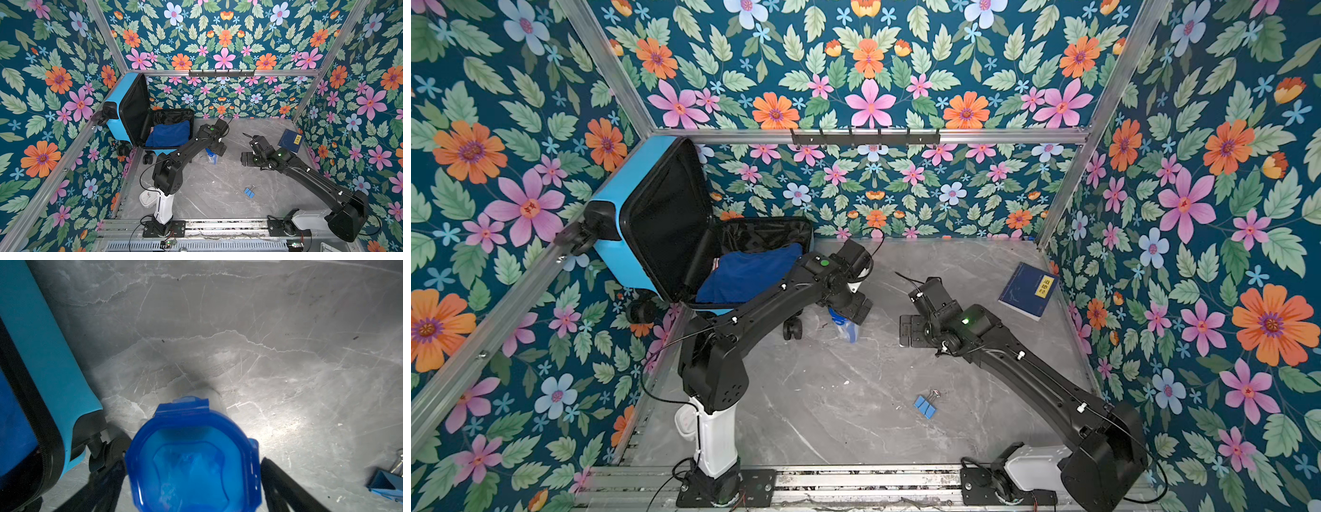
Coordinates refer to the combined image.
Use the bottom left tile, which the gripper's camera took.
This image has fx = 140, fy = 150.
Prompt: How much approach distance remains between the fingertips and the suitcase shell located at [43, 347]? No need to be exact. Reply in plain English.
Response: 5 inches along the approach axis.

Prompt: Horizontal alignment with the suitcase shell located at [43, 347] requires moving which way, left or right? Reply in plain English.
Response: Left for the suitcase shell located at [43, 347].

